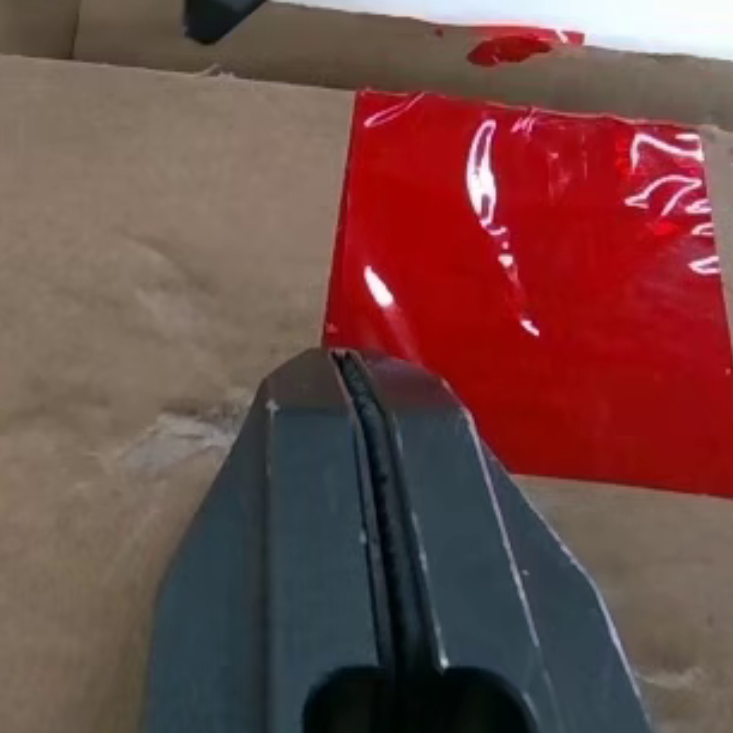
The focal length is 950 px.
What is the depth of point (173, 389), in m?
0.11
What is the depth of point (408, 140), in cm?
12.4
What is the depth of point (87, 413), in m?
0.11
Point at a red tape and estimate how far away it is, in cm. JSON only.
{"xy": [528, 250], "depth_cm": 11.7}
